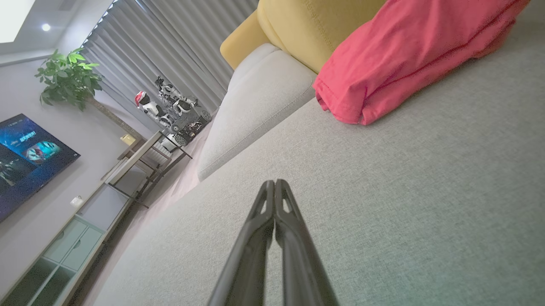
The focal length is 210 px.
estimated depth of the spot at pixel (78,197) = 216.1 cm
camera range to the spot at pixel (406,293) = 13.7 cm
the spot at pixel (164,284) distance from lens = 31.5 cm
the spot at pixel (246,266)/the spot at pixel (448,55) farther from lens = the spot at pixel (448,55)
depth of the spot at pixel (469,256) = 12.8 cm
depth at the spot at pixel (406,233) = 15.8 cm
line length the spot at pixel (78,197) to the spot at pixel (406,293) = 296.5 cm
